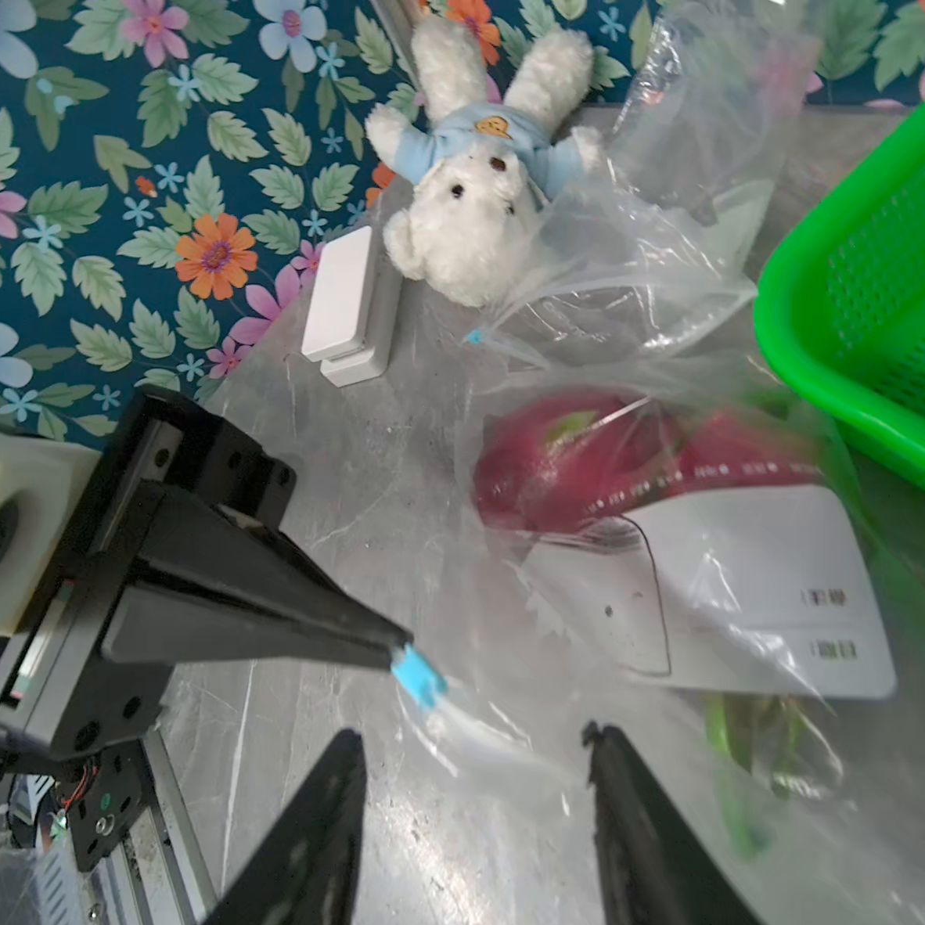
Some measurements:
Is it the zip-top bag at 888,757 or the white label at 766,585 that's closer to the camera?
=> The white label sits closer.
Please work out how wide the white box at 347,303 is. Measure in centimetres. Round it.
=> Somewhere near 9 cm.
Give an estimate of the overall length of the white box at 347,303. Measure in centimetres. Round it.
=> Estimated 16 cm.
For this image, determine the depth of the toy rabbit at 479,188. Measure in centimetres. Round it.
=> Looks like 42 cm.
need distance the white box at 347,303 to the toy rabbit at 479,188
Measure in centimetres. Round it.
=> Around 17 cm.
